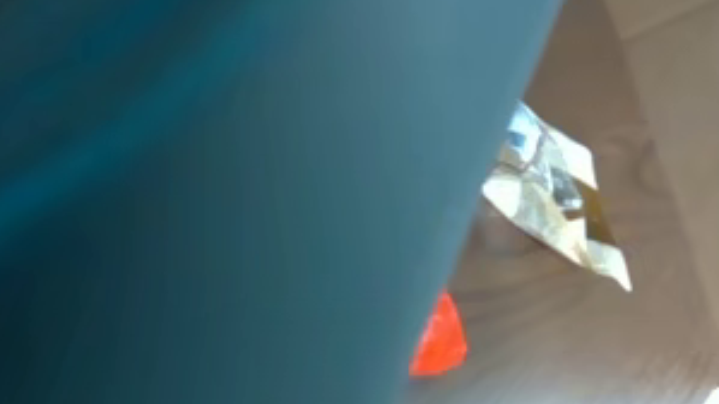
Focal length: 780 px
[request] Tell me the distance from the viewpoint to point (628, 251).
[reply] The camera is 0.714 meters from point (628, 251).
[request] Distance from camera to point (510, 282): does it exceed 1.3 meters? (yes/no)
[reply] No.
[request] What distance is point (585, 321) from the camera at?
[reply] Estimated at 0.619 meters.
[request] Can you tell how far point (523, 217) is from the camera?
[reply] 0.563 meters.
[request] Checking: how far is point (710, 90) from my camera right now?
[reply] It's roughly 0.790 meters from the lens.
[request] Need to know the nearer one: point (587, 73) or point (547, 222).
[reply] Closer: point (547, 222)
